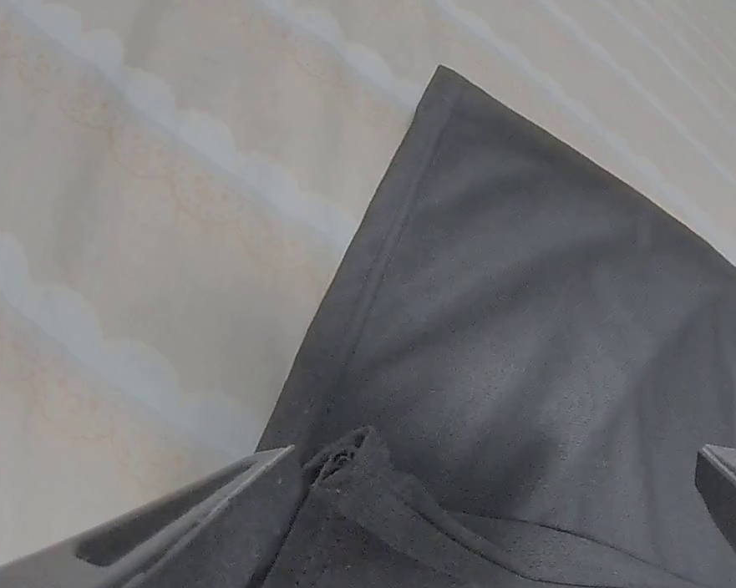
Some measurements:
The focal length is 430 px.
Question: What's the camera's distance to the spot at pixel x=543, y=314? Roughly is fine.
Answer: From the viewpoint of this photo, the spot at pixel x=543, y=314 is 0.17 meters away.

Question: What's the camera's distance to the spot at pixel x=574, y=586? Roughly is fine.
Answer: From the viewpoint of this photo, the spot at pixel x=574, y=586 is 0.14 meters away.

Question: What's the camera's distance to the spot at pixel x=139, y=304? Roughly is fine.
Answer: From the viewpoint of this photo, the spot at pixel x=139, y=304 is 0.14 meters away.

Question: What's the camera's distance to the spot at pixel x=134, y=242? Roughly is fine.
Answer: From the viewpoint of this photo, the spot at pixel x=134, y=242 is 0.14 meters away.

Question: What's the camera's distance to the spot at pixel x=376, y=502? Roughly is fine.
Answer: From the viewpoint of this photo, the spot at pixel x=376, y=502 is 0.13 meters away.

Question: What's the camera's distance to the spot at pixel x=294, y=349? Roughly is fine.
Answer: From the viewpoint of this photo, the spot at pixel x=294, y=349 is 0.15 meters away.

